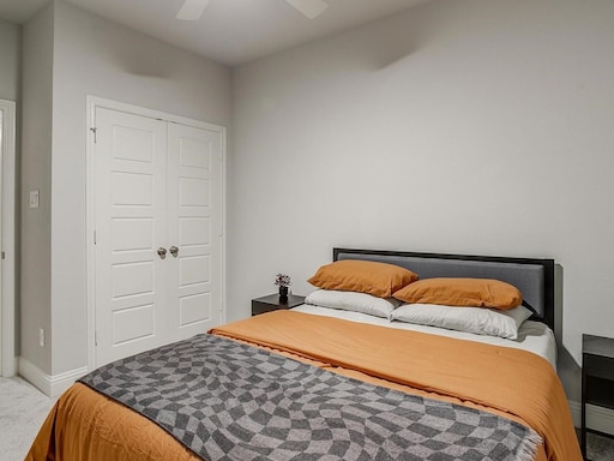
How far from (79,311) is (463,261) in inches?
111

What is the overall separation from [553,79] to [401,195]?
1194 millimetres

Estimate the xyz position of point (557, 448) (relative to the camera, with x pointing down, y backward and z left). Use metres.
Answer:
(0.67, -1.23, -0.77)

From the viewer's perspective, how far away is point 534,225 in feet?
8.17

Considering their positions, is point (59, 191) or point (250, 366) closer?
point (250, 366)

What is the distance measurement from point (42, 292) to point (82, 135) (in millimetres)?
1196

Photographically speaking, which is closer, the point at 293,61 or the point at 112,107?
the point at 112,107

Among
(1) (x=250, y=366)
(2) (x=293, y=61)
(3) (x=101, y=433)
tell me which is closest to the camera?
(3) (x=101, y=433)

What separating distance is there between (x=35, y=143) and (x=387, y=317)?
9.38 feet

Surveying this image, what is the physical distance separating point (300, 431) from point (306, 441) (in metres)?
0.05

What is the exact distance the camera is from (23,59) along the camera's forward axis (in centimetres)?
295

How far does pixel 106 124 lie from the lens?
295cm

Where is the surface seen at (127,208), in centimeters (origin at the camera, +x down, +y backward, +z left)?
(-18, -312, 149)

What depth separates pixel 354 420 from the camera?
3.83 feet

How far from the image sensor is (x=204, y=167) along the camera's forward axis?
377 centimetres

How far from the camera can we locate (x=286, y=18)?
303 cm

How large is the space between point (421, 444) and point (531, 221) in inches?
76.1

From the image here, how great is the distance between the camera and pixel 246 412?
1230mm

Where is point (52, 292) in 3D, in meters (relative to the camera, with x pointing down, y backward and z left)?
(0.44, -2.68, 1.81)

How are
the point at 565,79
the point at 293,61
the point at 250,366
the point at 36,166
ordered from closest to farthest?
the point at 250,366 → the point at 565,79 → the point at 36,166 → the point at 293,61

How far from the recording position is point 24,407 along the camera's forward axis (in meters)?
2.53

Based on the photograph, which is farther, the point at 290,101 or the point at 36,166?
the point at 290,101

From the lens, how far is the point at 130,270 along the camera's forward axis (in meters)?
3.16
